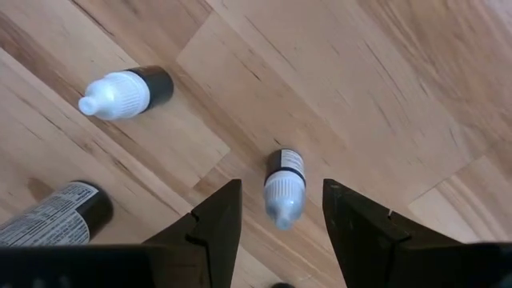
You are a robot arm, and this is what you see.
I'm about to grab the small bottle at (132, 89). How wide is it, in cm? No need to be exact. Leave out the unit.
2
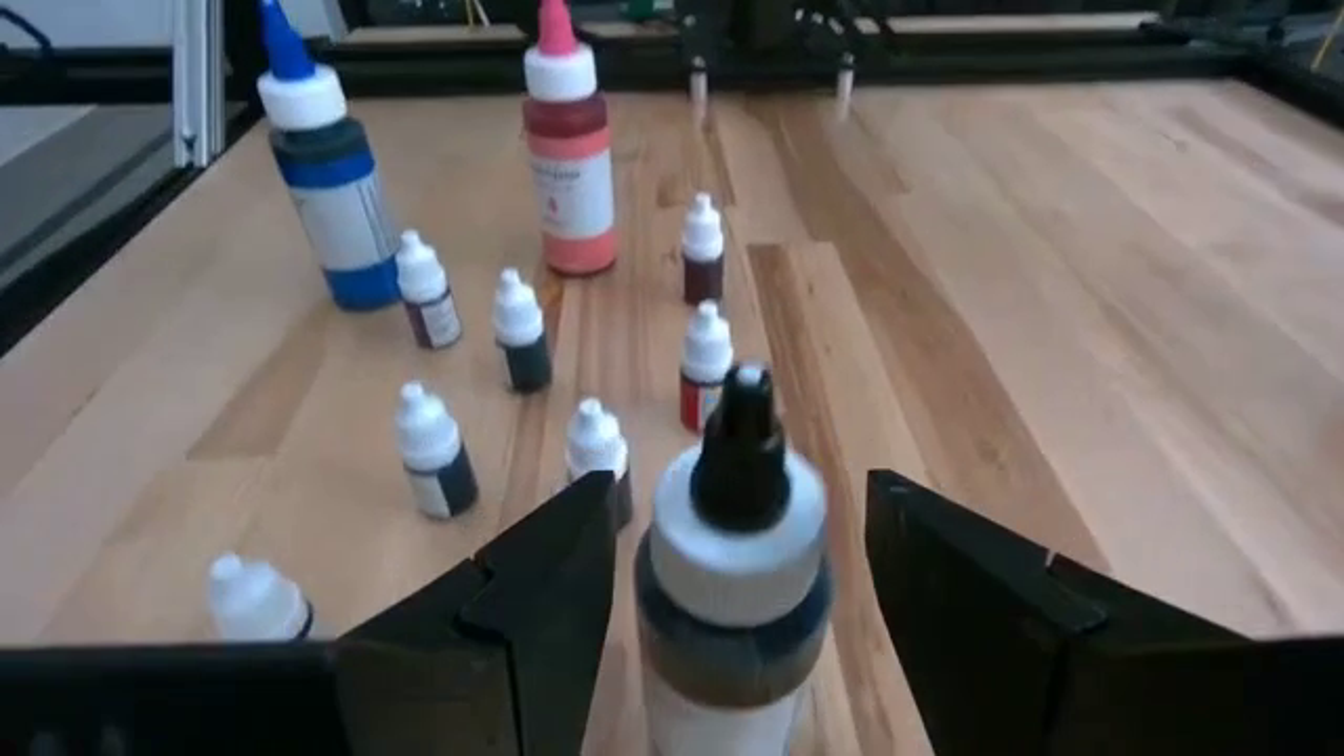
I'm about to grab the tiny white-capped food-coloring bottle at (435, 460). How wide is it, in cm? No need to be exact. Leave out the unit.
2
